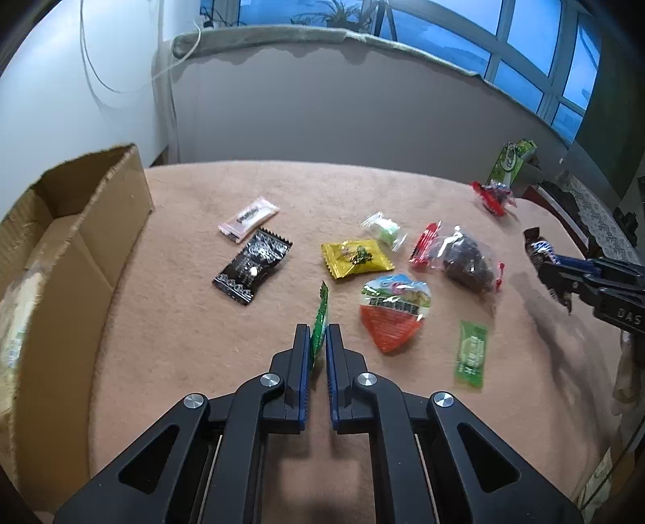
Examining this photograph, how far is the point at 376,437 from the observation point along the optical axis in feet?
0.170

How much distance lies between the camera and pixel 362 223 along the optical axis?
199 millimetres

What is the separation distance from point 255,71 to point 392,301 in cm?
62.0

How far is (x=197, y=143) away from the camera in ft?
1.887

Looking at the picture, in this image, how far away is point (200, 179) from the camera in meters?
0.215

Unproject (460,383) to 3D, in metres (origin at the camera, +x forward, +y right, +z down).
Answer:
(0.121, 0.086, 0.070)

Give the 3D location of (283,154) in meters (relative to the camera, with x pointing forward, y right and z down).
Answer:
(0.647, -0.100, -0.321)

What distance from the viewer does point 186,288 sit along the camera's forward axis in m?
0.140

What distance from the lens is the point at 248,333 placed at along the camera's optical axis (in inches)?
5.09

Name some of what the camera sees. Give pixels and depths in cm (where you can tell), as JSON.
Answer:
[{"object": "red zip strip", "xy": [425, 244], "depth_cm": 18.0}, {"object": "flat light green candy wrapper", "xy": [471, 354], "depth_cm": 13.1}, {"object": "peach fleece cloth", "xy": [182, 343], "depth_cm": 11.8}, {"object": "open brown cardboard box", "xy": [73, 250]}, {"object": "green sweet", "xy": [383, 229], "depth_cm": 18.3}, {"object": "picture lid", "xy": [393, 310], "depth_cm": 13.2}]

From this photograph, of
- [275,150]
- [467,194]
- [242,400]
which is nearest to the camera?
[242,400]

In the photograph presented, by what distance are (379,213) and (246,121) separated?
1.807 feet

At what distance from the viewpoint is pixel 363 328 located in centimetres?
14.0

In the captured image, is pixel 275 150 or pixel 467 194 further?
pixel 275 150

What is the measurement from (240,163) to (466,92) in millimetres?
712

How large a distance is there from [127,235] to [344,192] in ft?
0.621

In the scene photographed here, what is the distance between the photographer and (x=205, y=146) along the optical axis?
0.587 metres

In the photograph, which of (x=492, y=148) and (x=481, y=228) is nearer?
(x=481, y=228)
